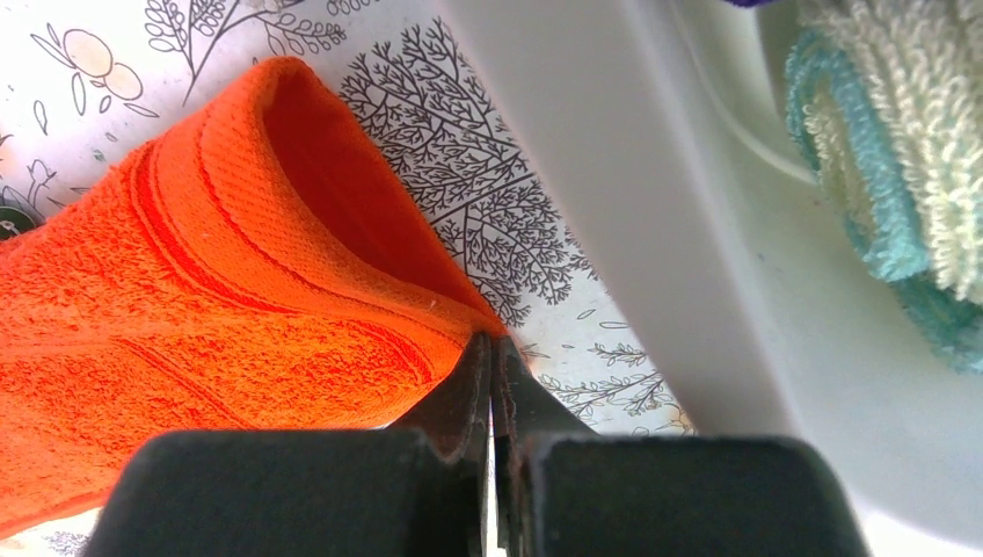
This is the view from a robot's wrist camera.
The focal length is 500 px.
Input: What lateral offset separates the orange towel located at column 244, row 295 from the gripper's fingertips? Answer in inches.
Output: left: 2.5
